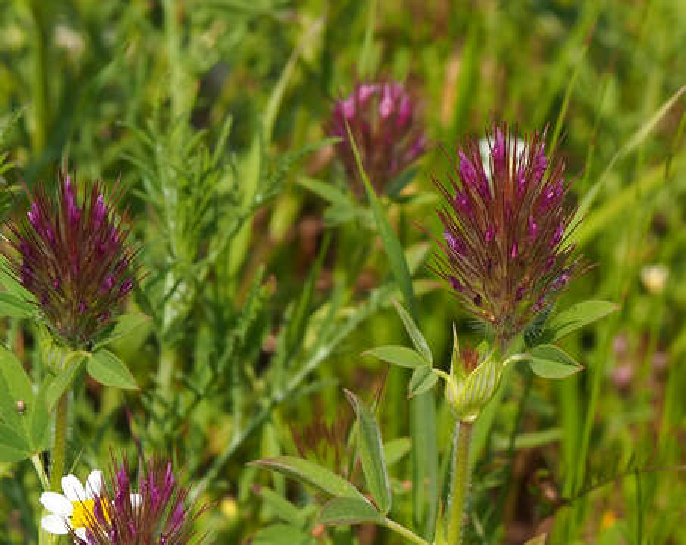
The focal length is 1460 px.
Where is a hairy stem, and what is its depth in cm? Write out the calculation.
Position in the image: (59, 441)
Edge pixels: (55, 489), (64, 392)
Size in pixels = √((64 − 55)² + (489 − 392)²) = 97 px
Real size ≈ 1.2 cm
Distance from the camera = focal length × real size ÷ size in pixels = 1460 × 1.2 ÷ 97 = 18.1 cm
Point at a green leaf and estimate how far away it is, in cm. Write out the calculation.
Position in the image: (386, 236)
Edge pixels: (346, 126), (415, 315)
Size in pixels = √((415 − 346)² + (315 − 126)²) = 201 px
Real size ≈ 2.9 cm
Distance from the camera = focal length × real size ÷ size in pixels = 1460 × 2.9 ÷ 201 = 21.1 cm
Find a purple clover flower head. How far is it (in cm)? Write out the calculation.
Position in the image: (506, 230)
Edge pixels: (505, 124), (506, 342)
Size in pixels = √((506 − 505)² + (342 − 124)²) = 218 px
Real size ≈ 2.6 cm
Distance from the camera = focal length × real size ÷ size in pixels = 1460 × 2.6 ÷ 218 = 17.4 cm
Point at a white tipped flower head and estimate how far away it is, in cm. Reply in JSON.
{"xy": [71, 506], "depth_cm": 18.0}
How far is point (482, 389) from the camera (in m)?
0.178
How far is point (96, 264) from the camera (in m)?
0.179
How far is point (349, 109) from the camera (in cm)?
25.5
